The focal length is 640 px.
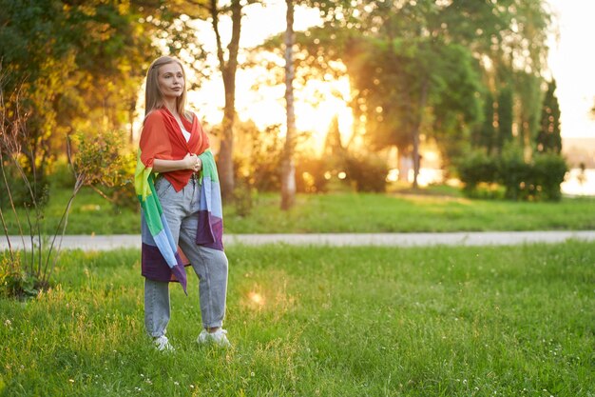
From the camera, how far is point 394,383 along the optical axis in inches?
161

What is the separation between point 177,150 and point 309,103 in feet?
36.5

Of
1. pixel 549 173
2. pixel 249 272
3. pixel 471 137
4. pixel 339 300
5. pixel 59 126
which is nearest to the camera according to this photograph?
pixel 339 300

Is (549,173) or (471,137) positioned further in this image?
(471,137)

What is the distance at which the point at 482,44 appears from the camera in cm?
3738

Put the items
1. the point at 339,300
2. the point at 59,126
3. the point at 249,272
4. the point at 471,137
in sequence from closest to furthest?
the point at 339,300, the point at 249,272, the point at 59,126, the point at 471,137

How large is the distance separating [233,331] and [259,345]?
46 centimetres

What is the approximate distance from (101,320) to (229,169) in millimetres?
10532

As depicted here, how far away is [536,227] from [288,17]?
23.0 ft

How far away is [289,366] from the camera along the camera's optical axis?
162 inches

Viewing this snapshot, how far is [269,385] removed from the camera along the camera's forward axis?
3910 mm

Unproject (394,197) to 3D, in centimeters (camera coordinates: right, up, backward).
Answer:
(337, 3, -2206)

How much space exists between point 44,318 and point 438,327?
314 centimetres

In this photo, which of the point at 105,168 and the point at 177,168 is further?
the point at 105,168

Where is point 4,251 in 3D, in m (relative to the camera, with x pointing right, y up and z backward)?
(-3.03, -0.55, -6.59)

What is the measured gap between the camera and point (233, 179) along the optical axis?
52.4ft

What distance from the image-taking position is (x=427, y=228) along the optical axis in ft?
40.6

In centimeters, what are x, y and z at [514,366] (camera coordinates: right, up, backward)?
(150, -115, -439)

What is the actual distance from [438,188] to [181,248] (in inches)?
1149

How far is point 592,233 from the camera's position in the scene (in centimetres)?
1184

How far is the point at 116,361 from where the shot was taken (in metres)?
4.21

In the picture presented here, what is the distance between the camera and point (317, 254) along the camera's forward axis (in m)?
8.52

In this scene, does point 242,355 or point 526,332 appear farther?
point 526,332
